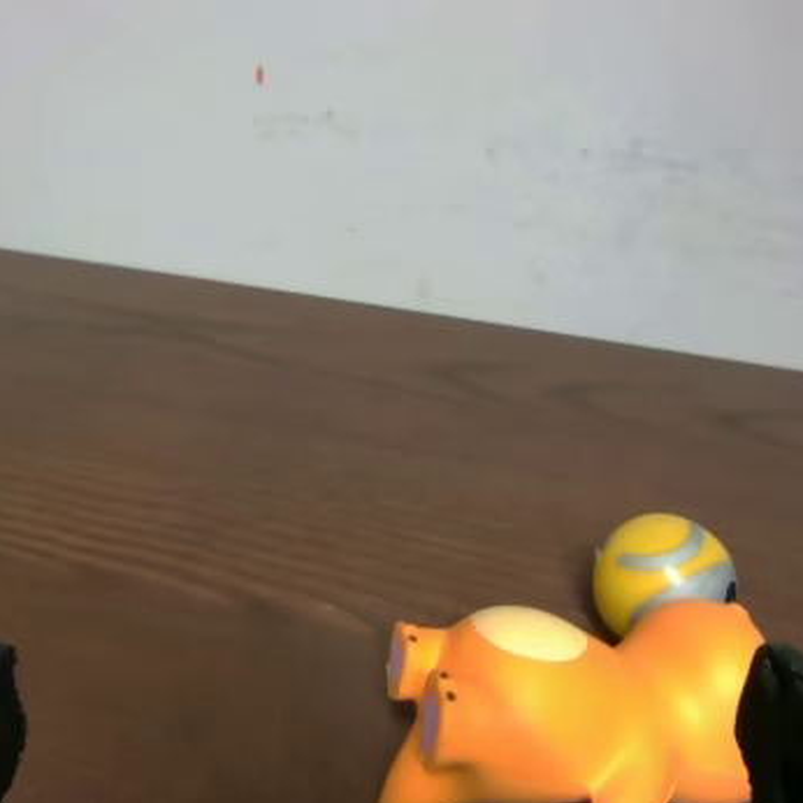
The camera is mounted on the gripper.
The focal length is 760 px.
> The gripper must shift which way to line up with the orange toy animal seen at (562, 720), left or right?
right
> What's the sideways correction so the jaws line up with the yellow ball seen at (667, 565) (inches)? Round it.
5 right
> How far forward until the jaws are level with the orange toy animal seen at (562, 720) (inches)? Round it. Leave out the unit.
3
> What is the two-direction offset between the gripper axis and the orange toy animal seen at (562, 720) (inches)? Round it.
2 right / 4 down
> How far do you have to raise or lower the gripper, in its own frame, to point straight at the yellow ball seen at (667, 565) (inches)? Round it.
4 down
